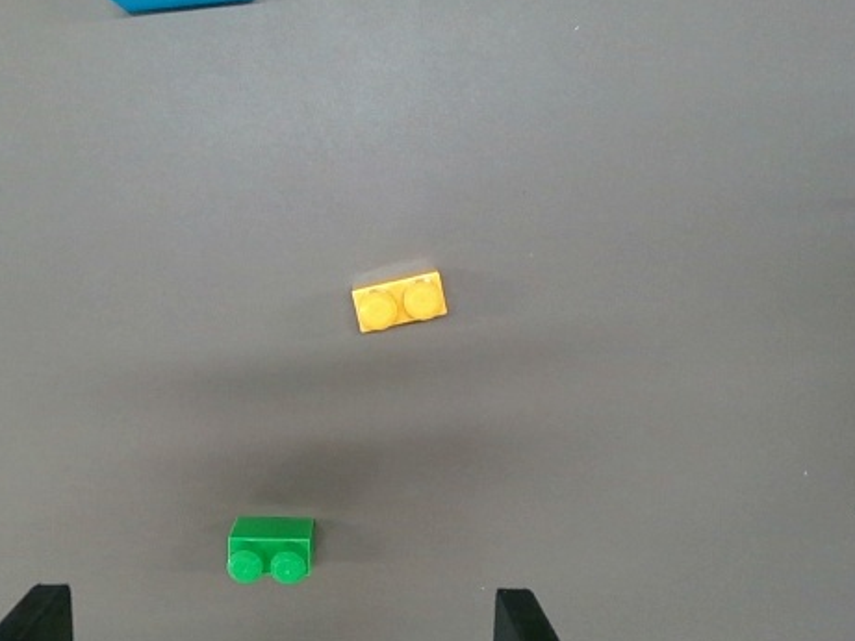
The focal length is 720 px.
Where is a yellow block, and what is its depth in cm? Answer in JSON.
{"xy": [410, 299], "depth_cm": 49.2}
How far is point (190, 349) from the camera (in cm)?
54.8
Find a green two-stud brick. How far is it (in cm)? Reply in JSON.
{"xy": [275, 547], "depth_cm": 53.6}
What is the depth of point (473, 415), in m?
0.553
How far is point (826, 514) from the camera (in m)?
0.560
